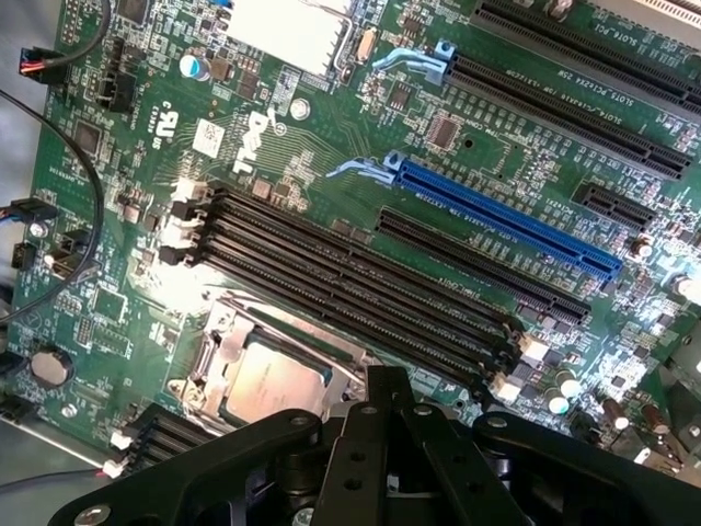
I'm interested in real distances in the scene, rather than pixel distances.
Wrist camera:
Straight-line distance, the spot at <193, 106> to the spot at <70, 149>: 53 mm.
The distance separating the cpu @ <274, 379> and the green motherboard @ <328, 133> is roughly 112 mm.
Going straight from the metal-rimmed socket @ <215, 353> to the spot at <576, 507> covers 161 mm.
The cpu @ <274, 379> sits 198 mm from the camera.
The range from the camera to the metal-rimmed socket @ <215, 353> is 205 mm.
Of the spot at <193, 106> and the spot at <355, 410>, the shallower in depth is the spot at <355, 410>.
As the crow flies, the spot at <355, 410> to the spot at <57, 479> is 199 mm.
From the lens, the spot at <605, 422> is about 184 mm away.
